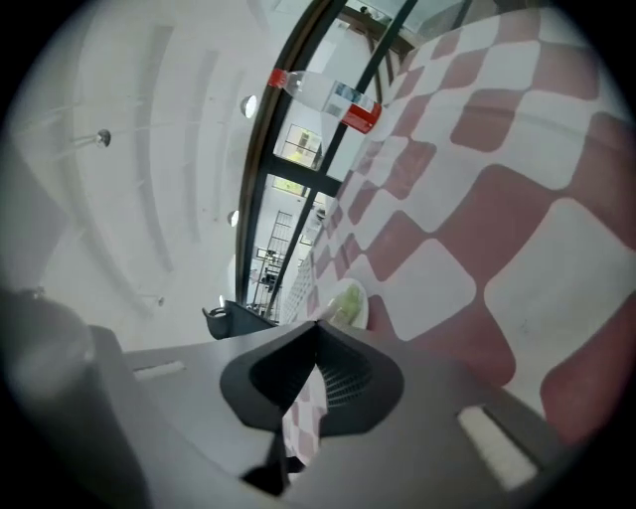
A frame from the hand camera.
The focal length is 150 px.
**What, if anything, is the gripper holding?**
Nothing

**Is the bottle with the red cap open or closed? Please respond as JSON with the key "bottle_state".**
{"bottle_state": "closed"}

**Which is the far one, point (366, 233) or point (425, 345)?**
point (366, 233)

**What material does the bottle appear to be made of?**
Clear plastic

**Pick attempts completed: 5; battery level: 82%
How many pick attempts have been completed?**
A total of 5 pick attempts have been completed.

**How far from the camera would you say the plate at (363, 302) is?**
around 20.4 centimeters

